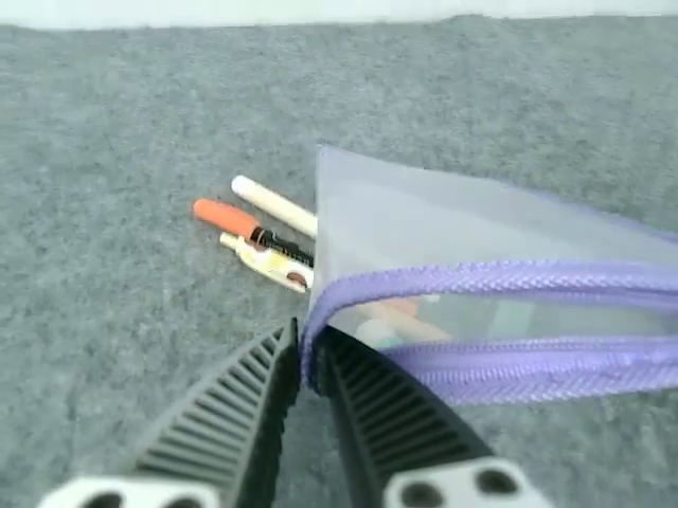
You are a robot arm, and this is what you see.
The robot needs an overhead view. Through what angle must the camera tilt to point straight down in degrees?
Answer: 39
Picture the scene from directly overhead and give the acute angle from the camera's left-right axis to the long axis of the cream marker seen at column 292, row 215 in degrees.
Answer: 32
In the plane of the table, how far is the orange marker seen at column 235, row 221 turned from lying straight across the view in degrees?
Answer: 29
